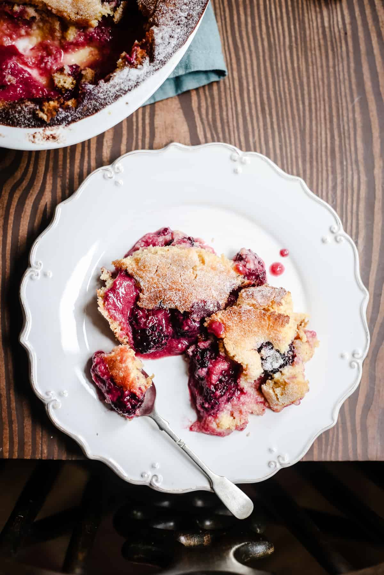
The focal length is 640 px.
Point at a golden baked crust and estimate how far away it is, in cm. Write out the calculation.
Pixel: (180, 277)
Edge pixels: (115, 267), (245, 284)
Size in pixels = sqrt((245 - 115)**2 + (284 - 267)**2) = 131 px
Physical size ~ 9.9 cm
Distance from the camera = focal length * physical size / size in pixels = 640 * 9.9 / 131 = 48.4 cm
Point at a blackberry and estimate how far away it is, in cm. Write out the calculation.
Pixel: (150, 329)
Edge pixels: (149, 309), (151, 351)
Size in pixels = sqrt((151 - 149)**2 + (351 - 309)**2) = 42 px
Physical size ~ 3.2 cm
Distance from the camera = focal length * physical size / size in pixels = 640 * 3.2 / 42 = 48.8 cm
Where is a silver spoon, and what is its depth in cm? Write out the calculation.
Pixel: (216, 480)
Edge pixels: (144, 399), (247, 516)
Size in pixels = sqrt((247 - 144)**2 + (516 - 399)**2) = 156 px
Physical size ~ 12.2 cm
Distance from the camera = focal length * physical size / size in pixels = 640 * 12.2 / 156 = 50.1 cm
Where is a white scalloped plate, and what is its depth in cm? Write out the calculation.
Pixel: (230, 224)
Edge pixels: (54, 422), (316, 198)
Size in pixels = sqrt((316 - 54)**2 + (422 - 198)**2) = 345 px
Physical size ~ 27.5 cm
Distance from the camera = focal length * physical size / size in pixels = 640 * 27.5 / 345 = 51.0 cm
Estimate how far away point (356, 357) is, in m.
0.514
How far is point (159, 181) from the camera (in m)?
0.508
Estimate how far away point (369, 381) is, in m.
0.533
